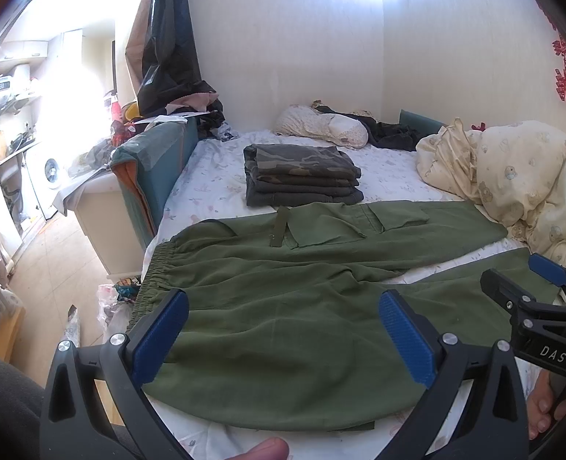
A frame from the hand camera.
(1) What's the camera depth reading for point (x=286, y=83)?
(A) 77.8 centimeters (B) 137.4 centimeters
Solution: B
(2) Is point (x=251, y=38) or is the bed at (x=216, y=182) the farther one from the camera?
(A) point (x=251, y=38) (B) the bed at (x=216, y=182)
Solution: A
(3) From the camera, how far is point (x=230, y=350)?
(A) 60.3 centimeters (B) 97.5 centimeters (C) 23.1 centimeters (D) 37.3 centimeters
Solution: C
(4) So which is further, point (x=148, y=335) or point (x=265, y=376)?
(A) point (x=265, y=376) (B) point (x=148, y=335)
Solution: A
